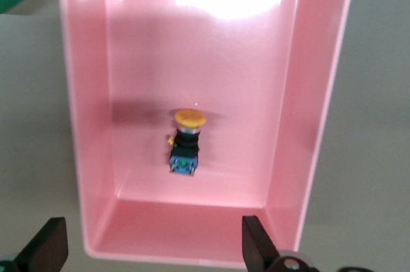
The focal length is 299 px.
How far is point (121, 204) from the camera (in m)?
0.430
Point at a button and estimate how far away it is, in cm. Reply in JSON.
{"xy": [186, 139], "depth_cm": 36.7}
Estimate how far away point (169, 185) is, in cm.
42.5
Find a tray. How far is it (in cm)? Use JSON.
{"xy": [323, 82], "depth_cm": 27.5}
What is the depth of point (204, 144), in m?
0.400
